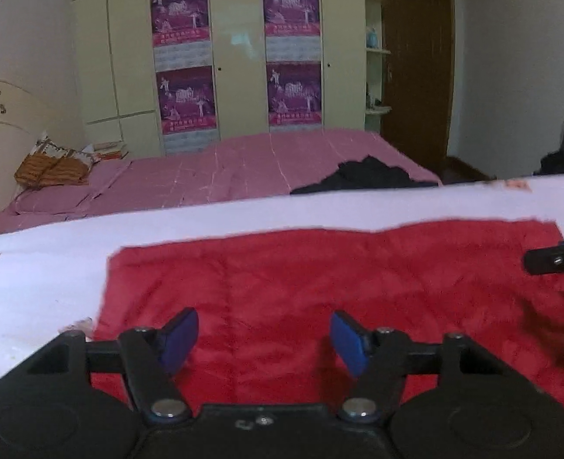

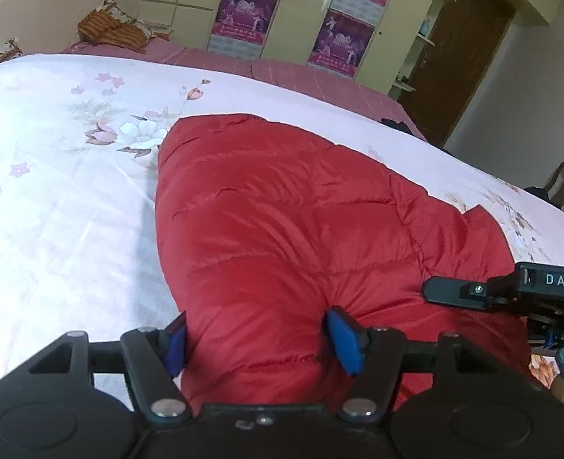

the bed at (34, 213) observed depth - 0.6 feet.
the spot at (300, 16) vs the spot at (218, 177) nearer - The spot at (218, 177).
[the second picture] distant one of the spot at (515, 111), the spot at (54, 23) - The spot at (515, 111).
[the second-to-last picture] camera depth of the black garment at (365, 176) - 3.2 feet.
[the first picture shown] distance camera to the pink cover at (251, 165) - 4.4 feet.
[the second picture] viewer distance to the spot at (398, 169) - 1.6 feet.
